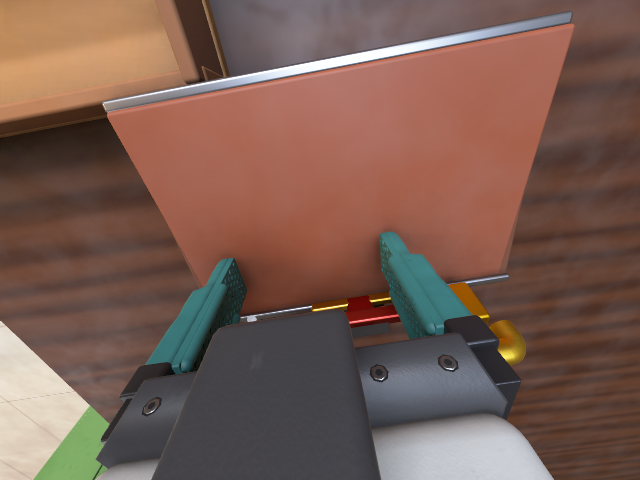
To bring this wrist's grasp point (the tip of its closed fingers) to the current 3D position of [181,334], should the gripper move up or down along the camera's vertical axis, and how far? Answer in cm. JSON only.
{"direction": "down", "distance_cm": 2.4}

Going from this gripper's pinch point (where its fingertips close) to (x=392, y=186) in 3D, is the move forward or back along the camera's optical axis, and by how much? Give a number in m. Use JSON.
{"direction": "back", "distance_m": 0.023}

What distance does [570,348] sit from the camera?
30.2 cm

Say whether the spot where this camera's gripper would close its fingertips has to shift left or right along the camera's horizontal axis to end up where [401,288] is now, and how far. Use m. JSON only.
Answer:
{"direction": "right", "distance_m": 0.046}

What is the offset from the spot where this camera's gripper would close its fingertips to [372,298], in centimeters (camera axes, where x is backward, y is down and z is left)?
(-1.4, 2.7, -4.4)

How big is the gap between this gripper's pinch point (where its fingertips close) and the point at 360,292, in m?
0.047

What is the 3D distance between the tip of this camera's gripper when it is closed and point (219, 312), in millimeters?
61

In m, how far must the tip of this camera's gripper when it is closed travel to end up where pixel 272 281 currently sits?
0.030

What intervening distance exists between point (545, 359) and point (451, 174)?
0.341 meters

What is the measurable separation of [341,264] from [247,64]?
0.145 m

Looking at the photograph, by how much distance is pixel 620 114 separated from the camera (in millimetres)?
180

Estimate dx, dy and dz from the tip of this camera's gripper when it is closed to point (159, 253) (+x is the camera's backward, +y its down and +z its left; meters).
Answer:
(-0.058, -0.003, 0.138)

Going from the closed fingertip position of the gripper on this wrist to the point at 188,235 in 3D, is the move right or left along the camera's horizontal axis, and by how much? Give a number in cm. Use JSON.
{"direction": "left", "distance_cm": 7.2}

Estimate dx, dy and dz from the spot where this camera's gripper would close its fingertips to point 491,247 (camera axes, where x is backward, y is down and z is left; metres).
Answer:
(-0.003, -0.010, -0.122)

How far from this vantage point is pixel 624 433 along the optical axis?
1.350ft

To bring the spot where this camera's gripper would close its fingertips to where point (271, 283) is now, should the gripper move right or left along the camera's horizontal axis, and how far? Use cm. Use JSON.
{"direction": "left", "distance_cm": 2.7}

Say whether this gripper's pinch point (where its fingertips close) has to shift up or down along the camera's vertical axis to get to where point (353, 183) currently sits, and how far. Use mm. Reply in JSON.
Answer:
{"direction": "up", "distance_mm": 46}

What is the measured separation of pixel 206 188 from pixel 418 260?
0.116 metres

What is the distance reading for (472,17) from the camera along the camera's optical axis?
0.151 metres

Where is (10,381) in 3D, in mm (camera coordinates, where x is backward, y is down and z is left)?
(-1494, 885, 1936)
